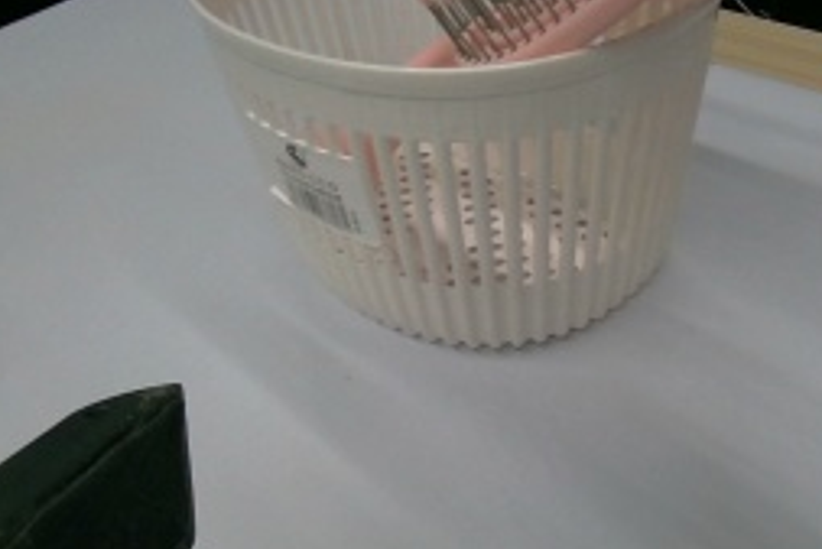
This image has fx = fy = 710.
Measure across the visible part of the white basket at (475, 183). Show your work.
Physical span ≈ 12.6 cm
Opposite edges: (253, 137), (679, 179)
Span in the image = √((679 - 253)² + (179 - 137)²) = 428 px
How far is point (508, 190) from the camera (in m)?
0.178
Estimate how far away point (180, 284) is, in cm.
27.2
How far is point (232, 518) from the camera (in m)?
0.204
